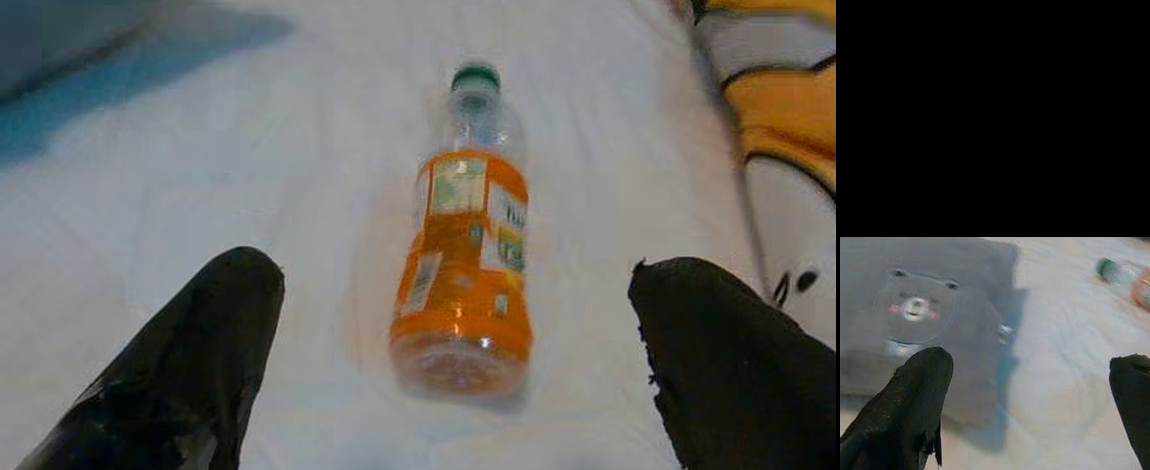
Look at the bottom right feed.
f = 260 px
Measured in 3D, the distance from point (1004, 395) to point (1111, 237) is 45.9 centimetres.
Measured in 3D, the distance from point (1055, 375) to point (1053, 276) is 23.6 centimetres.
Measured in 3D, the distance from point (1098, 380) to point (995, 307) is 15.8 centimetres.
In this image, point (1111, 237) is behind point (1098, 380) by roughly 23.3 centimetres.
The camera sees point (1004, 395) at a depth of 32.6 centimetres.
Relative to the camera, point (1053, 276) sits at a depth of 48.6 centimetres.
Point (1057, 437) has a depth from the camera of 28.5 centimetres.
